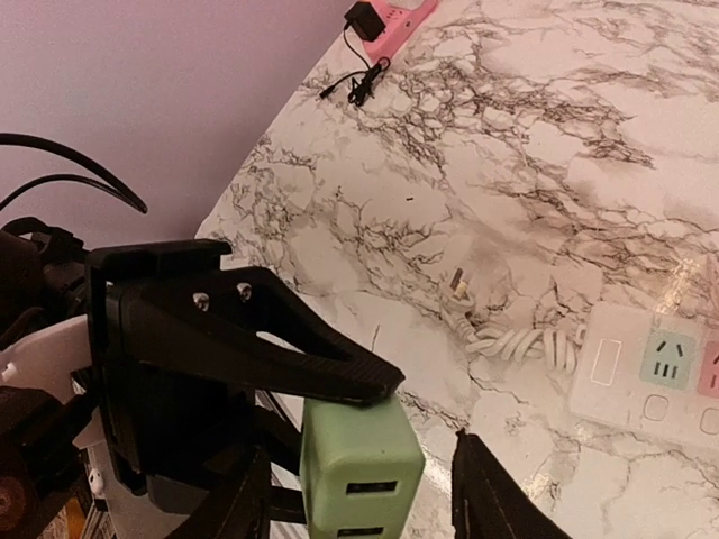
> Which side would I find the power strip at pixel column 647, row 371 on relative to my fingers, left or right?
right
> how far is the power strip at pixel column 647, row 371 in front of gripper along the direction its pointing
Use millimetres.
77
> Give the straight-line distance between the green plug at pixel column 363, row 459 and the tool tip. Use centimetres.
1.7
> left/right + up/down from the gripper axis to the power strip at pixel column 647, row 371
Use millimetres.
right by 186, down by 53
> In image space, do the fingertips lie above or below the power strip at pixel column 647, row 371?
below
